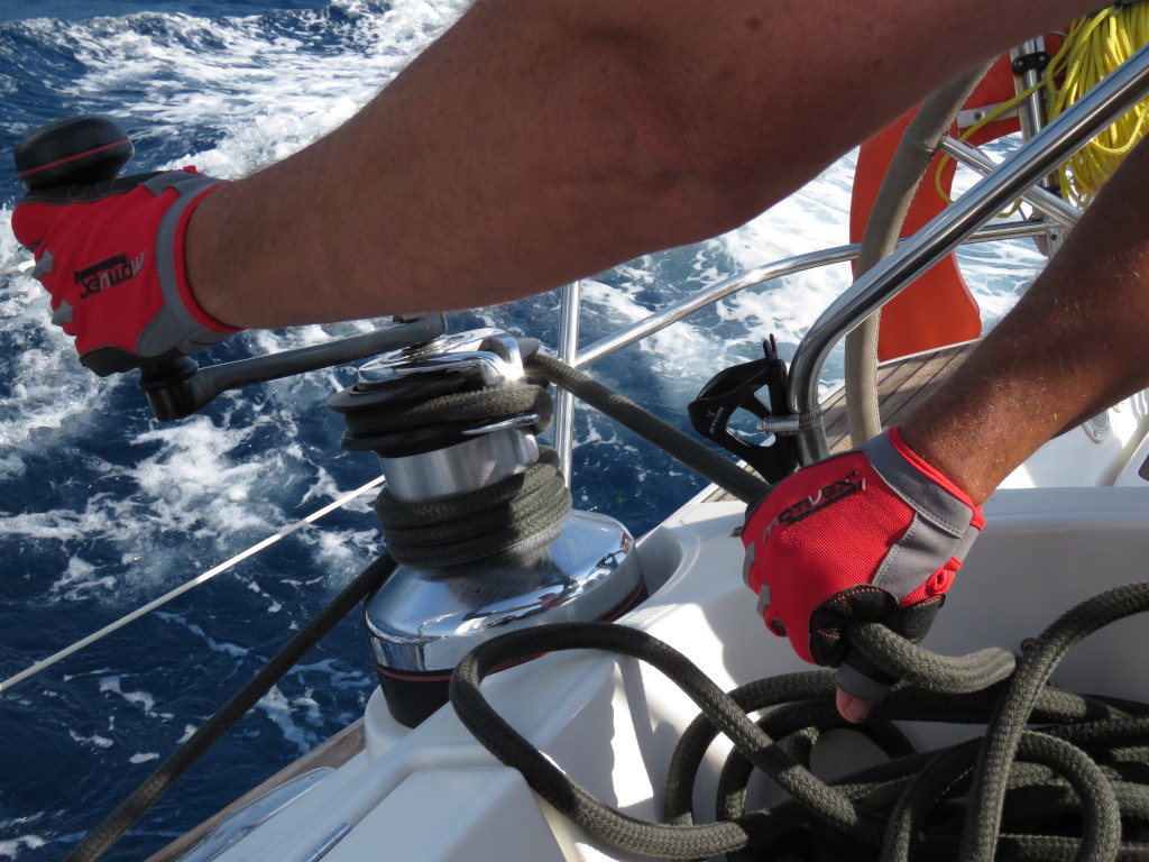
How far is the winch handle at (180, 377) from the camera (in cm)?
83.9
